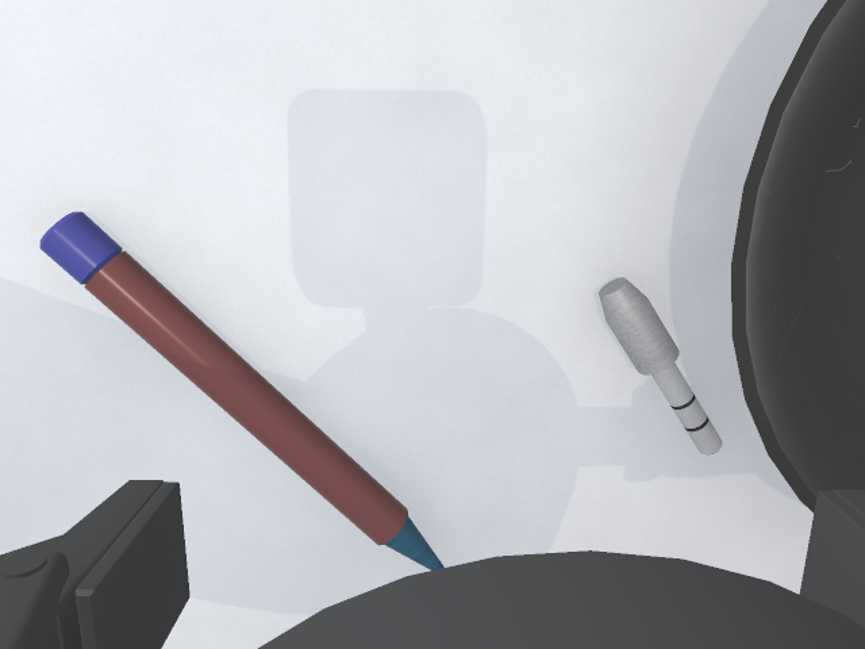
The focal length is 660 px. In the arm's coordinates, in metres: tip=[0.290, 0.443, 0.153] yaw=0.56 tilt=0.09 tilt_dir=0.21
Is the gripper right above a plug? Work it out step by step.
Plug: at (656, 357)
Going straight down, the gripper lands at: (448, 379)
Error right in the image ≈ 0.048 m
Error up in the image ≈ 0.009 m
Image right, in the arm's axes = (cos(yaw), sin(yaw)) = (cos(0.56), sin(0.56)) = (0.847, 0.531)
Image up, in the arm's axes = (-sin(yaw), cos(yaw)) = (-0.531, 0.847)
Move = error right * image right + error up * image up = 0.048 * (0.847, 0.531) + 0.009 * (-0.531, 0.847) = (0.036, 0.033) m
Goal = tip + move = (0.290, 0.443) + (0.036, 0.033) = (0.326, 0.476) m
Length of the move = sqrt(0.036^2 + 0.033^2) = 0.049 m
Lined up (within 0.02 m)? 0.049 >= 0.02, so no
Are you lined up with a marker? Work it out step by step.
Marker: at (231, 383)
Going straight down, the gripper lands at: (448, 379)
Error right in the image ≈ -0.051 m
Error up in the image ≈ 0.005 m
Image right, in the arm's axes = (cos(yaw), sin(yaw)) = (cos(0.56), sin(0.56)) = (0.847, 0.531)
Image up, in the arm's axes = (-sin(yaw), cos(yaw)) = (-0.531, 0.847)
Move = error right * image right + error up * image up = -0.051 * (0.847, 0.531) + 0.005 * (-0.531, 0.847) = (-0.046, -0.023) m
Goal = tip + move = (0.290, 0.443) + (-0.046, -0.023) = (0.244, 0.420) m
Length of the move = sqrt((-0.046)^2 + (-0.023)^2) = 0.051 m
Lined up (within 0.02 m)? 0.051 >= 0.02, so no
